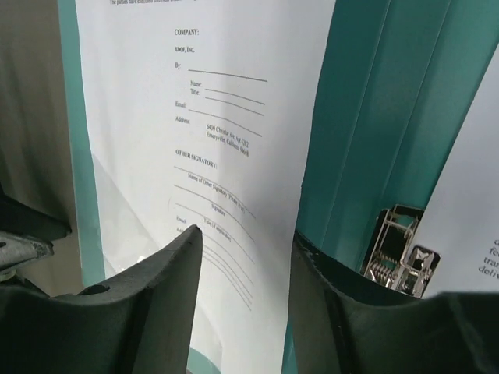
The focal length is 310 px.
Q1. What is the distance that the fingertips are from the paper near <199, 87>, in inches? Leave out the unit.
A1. 3

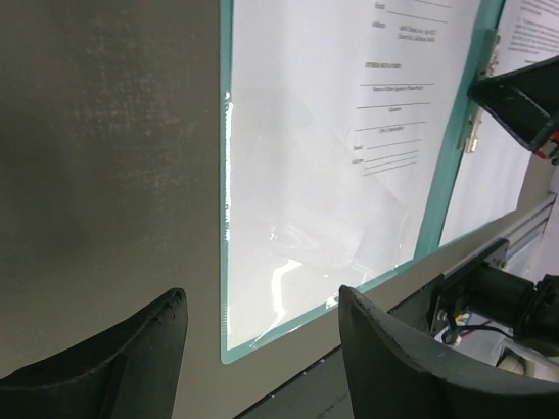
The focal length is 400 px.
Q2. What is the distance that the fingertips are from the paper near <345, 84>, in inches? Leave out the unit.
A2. 6

